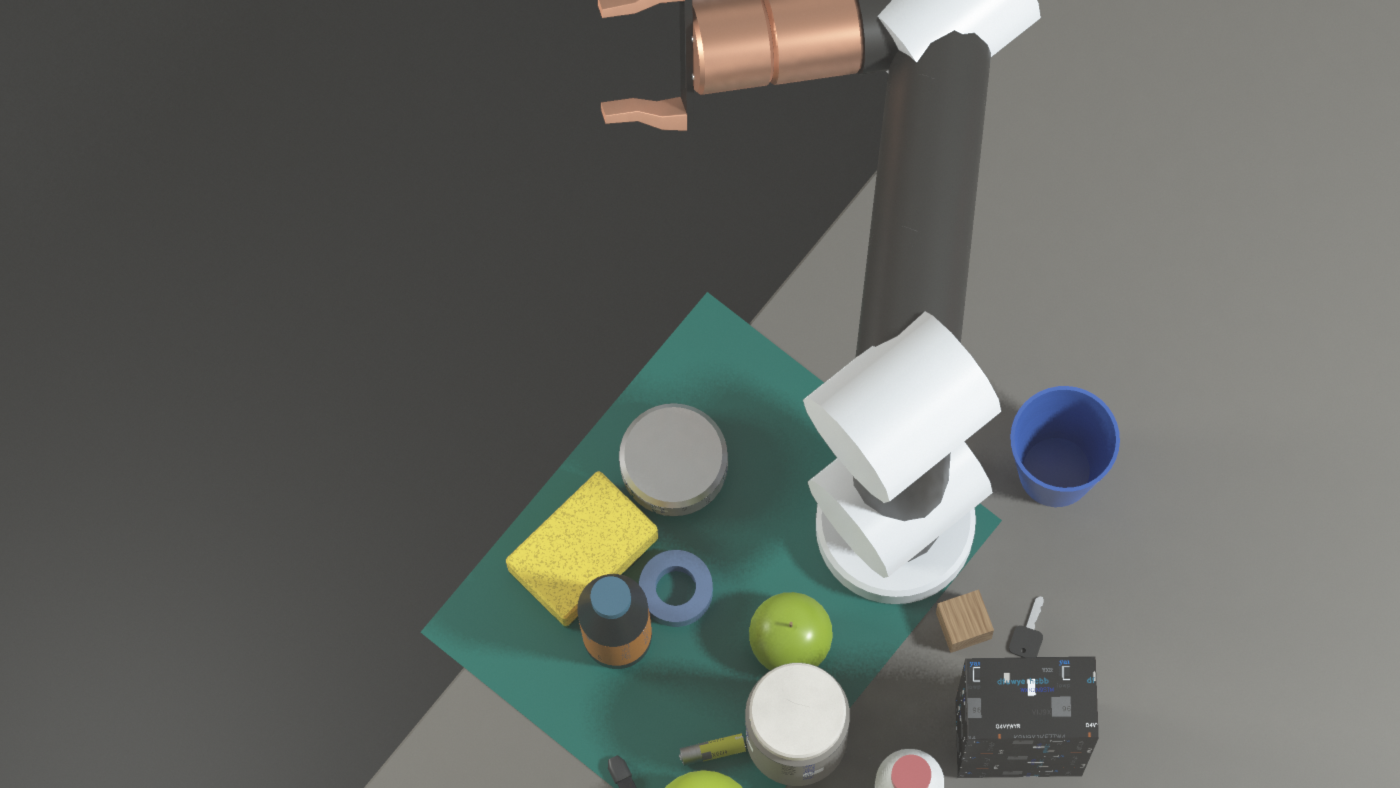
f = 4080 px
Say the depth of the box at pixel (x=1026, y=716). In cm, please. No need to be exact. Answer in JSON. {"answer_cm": 301}
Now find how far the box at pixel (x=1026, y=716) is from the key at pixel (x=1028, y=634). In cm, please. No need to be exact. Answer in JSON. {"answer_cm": 19}
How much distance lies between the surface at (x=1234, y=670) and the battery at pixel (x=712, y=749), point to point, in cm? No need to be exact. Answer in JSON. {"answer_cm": 41}
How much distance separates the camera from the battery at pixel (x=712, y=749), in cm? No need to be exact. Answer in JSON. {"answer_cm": 316}
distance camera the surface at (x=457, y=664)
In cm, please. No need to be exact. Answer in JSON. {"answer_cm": 405}
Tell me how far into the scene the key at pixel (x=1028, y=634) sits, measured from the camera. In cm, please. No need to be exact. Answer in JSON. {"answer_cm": 319}
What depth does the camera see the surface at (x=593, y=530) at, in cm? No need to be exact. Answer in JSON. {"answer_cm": 318}
